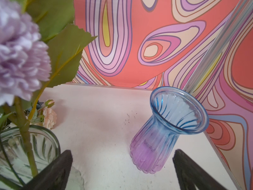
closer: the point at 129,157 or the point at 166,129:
The point at 166,129
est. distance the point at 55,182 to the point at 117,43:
18.0 in
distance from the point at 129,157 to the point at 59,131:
9.5 in
